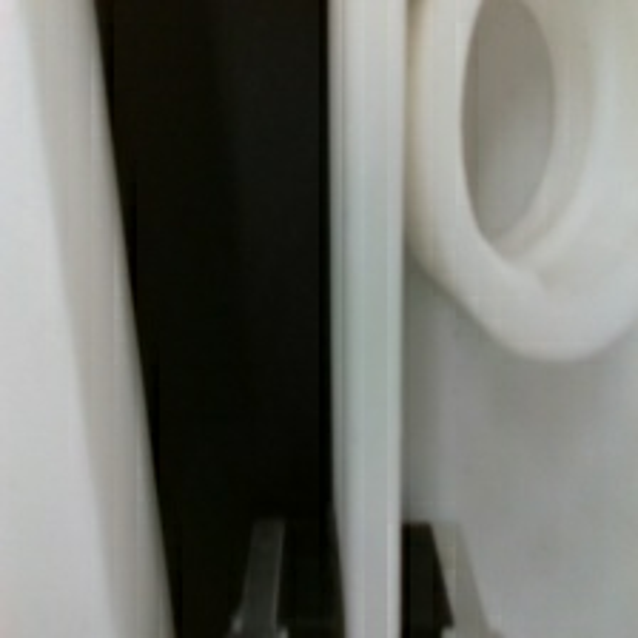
distance camera pixel <220, 178>
Answer:
9.6 cm
the depth at pixel <556, 462>?
Answer:
9.7 cm
Could you tell me how far apart pixel <220, 178> and pixel <234, 103> really are?
Answer:
0.9 cm
depth of pixel <306, 351>
Answer:
10.3 cm
Say whether pixel <562, 585> is located less than 6.6 cm from the camera that shot this.
Answer:
nope
Work out how far pixel <234, 103> is from the camera's viewpoint.
Answer:
9.4 cm
what's the real distance pixel <562, 585> to pixel <534, 499>
Answer:
1.5 cm
Estimate, in the real 3D scene, the distance from pixel <306, 351> to pixel <556, 462>.
Answer:
5.6 cm
